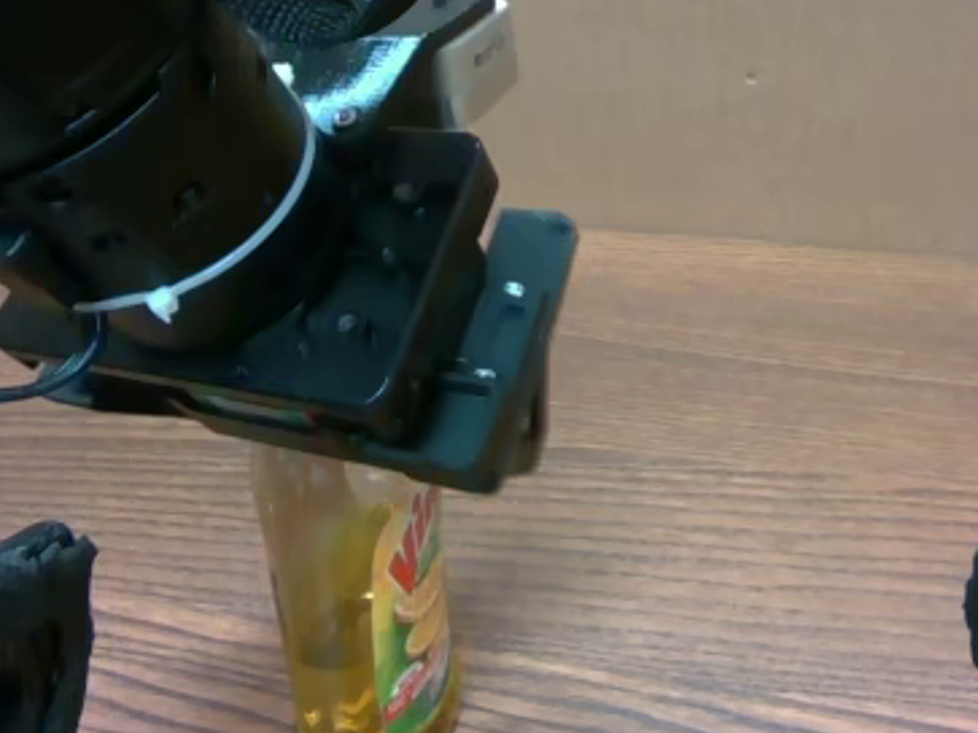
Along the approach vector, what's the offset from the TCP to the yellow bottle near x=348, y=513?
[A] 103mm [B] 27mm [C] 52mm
[A]
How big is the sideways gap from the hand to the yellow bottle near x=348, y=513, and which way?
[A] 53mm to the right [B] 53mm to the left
[B]
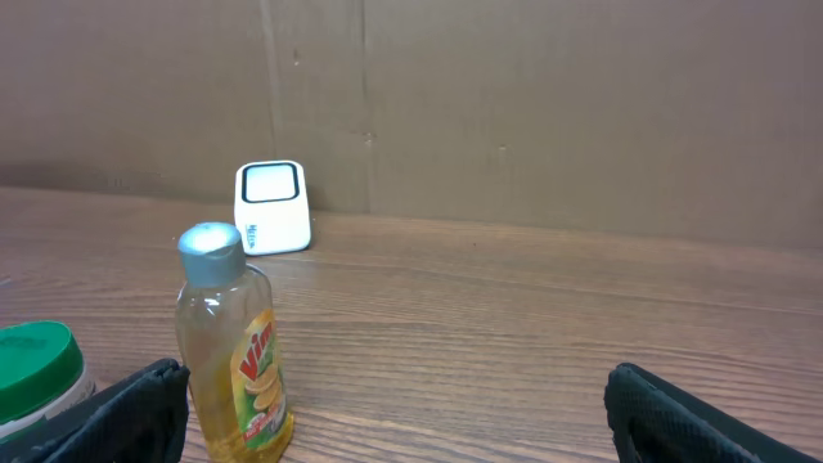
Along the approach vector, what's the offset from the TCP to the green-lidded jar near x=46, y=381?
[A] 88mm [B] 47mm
[A]
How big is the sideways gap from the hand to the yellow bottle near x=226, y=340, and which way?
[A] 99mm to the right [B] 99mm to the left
[B]
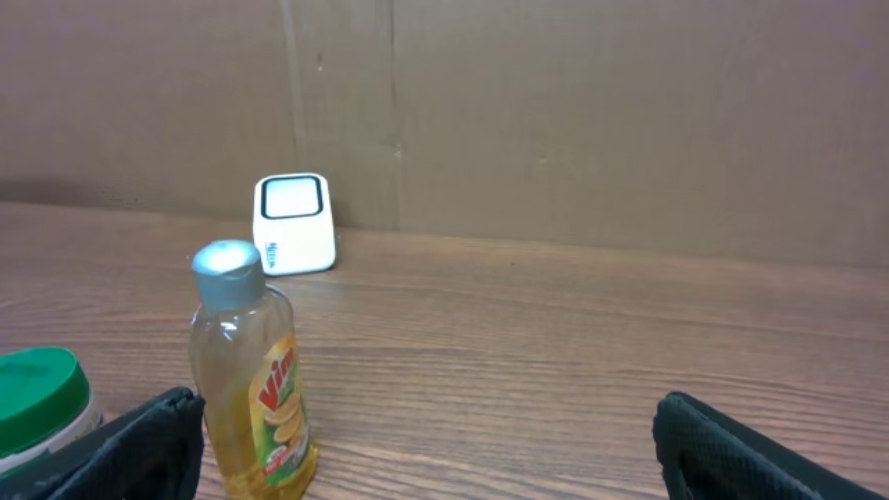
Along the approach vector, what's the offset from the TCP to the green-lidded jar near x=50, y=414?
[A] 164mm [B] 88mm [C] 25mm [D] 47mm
[B]
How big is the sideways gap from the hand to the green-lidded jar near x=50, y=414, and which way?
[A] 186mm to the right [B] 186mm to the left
[B]
